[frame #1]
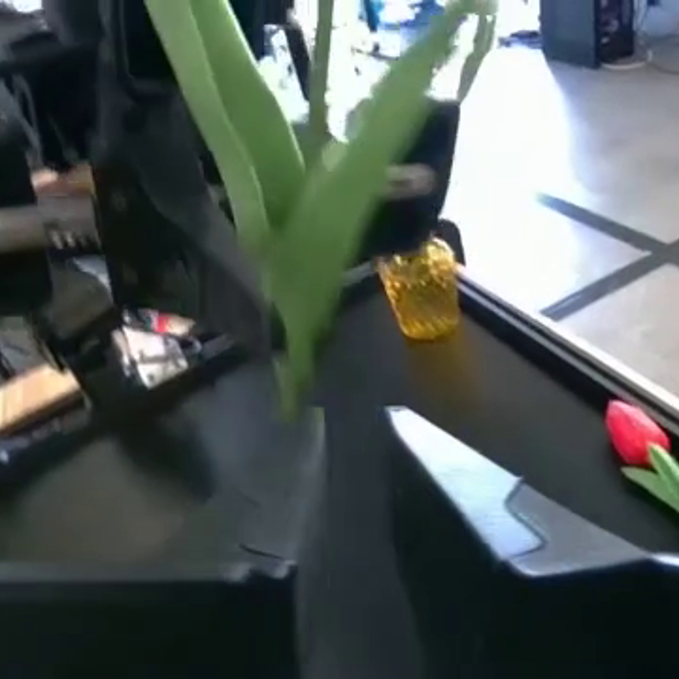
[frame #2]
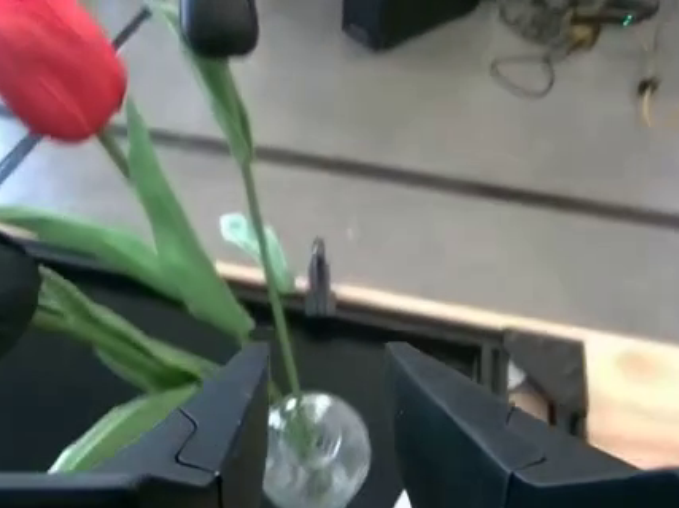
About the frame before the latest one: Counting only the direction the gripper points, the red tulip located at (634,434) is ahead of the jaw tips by eleven inches.
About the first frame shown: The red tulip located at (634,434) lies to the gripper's right.
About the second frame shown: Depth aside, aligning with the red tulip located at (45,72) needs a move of three inches left and two inches up.
